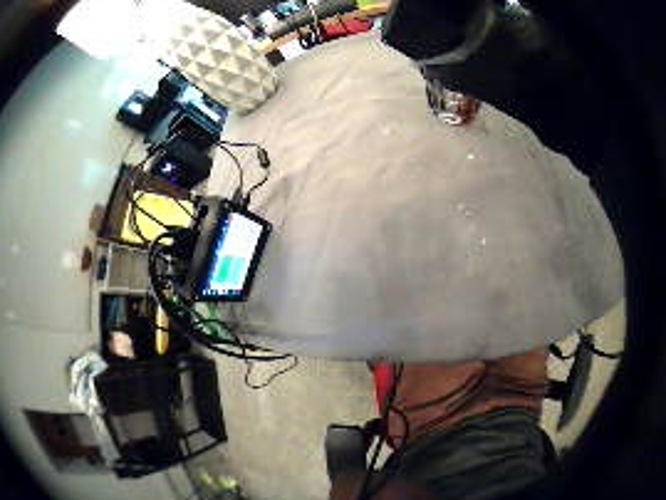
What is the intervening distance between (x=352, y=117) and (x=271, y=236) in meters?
0.188

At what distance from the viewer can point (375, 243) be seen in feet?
0.611

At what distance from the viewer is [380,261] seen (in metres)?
0.181

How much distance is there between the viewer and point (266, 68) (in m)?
0.266

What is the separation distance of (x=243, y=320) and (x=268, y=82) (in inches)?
16.86

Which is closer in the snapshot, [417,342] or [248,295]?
[417,342]

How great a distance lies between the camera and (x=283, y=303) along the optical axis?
206 millimetres

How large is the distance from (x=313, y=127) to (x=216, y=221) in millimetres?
192

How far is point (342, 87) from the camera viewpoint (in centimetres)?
24.2

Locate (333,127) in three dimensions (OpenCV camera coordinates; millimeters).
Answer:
(9, -160, 231)

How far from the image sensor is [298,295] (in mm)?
202

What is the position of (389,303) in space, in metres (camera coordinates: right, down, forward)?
(0.051, 0.046, 0.170)

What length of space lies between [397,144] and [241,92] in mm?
304

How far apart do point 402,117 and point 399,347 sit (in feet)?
0.780

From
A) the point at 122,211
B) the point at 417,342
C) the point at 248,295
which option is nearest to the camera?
the point at 417,342

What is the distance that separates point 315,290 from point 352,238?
0.064m

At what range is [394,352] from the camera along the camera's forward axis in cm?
15.7

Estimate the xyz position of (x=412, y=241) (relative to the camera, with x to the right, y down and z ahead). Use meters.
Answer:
(0.072, -0.007, 0.174)

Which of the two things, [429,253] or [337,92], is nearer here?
[429,253]

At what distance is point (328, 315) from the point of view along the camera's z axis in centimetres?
18.7

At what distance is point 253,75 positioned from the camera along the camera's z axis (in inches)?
9.97

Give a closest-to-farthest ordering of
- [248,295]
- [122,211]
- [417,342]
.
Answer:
[417,342]
[248,295]
[122,211]
